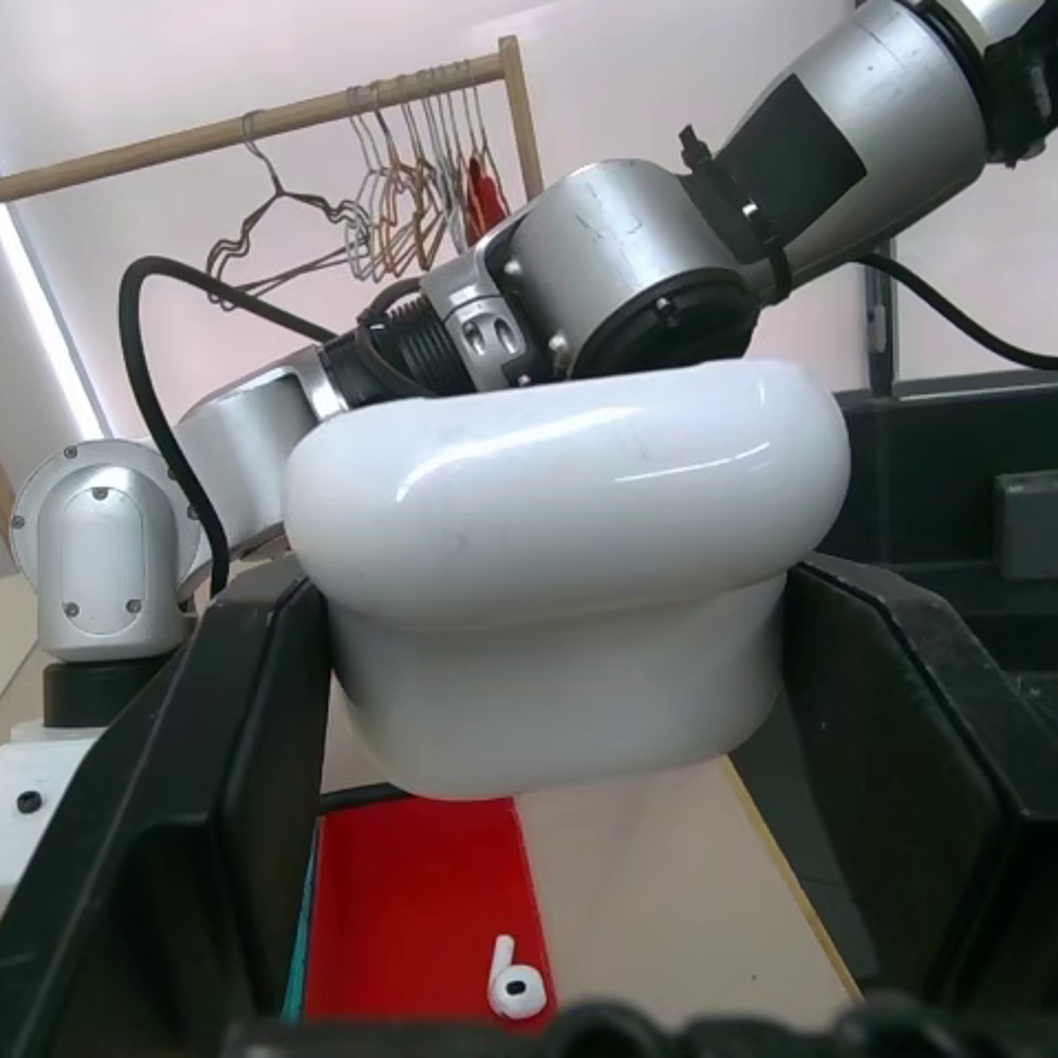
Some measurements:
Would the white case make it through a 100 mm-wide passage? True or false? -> true
